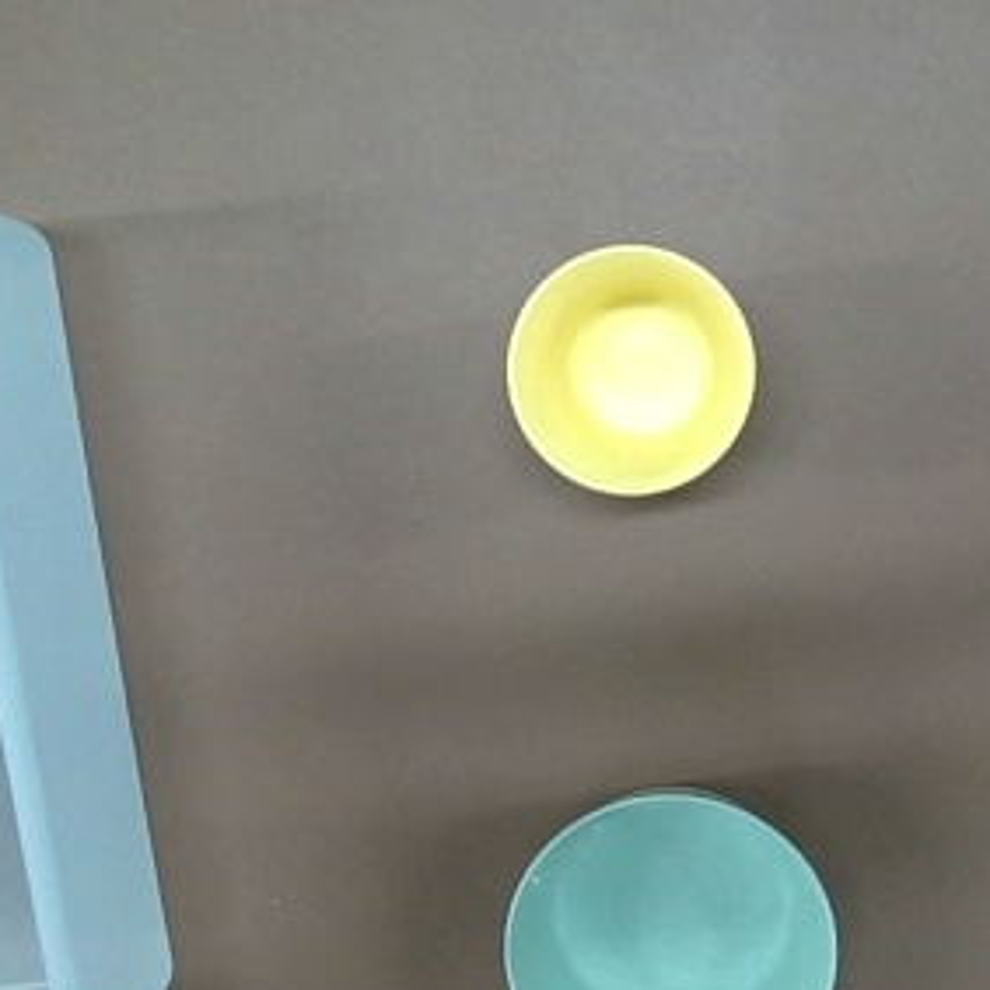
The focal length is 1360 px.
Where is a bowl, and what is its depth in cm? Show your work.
Location: (669, 946)
Edges: (505, 948), (837, 948)
Apparent span = 837 - 505 = 332 px
Actual span ≈ 12.5 cm
Depth = focal length × actual span / apparent span = 1360 × 12.5 / 332 = 51.2 cm
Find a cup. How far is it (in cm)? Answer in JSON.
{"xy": [634, 369], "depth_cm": 49.3}
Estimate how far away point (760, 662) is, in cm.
51.6
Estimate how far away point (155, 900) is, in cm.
53.2
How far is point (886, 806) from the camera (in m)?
0.524
